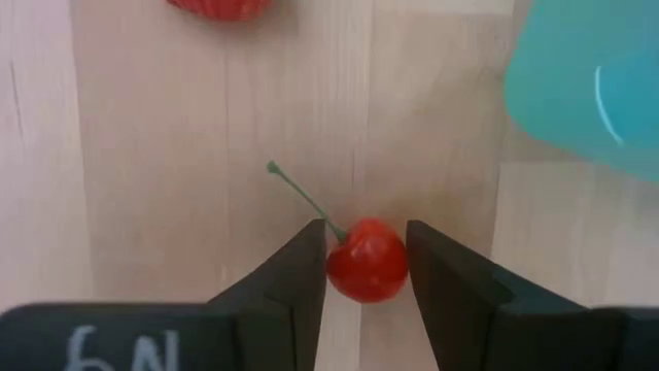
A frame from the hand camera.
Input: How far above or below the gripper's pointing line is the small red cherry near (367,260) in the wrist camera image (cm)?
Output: 0.3 centimetres down
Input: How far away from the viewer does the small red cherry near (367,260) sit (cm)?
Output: 10.4 centimetres
